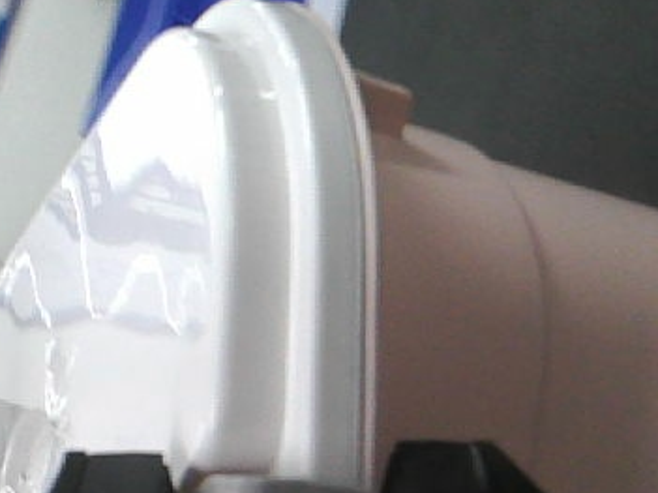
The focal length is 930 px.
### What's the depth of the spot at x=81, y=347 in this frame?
17.4 cm from the camera.

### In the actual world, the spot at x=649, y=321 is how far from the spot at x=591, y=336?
Roughly 1.4 cm in a straight line.

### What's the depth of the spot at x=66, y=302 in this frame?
Looks like 19.1 cm.

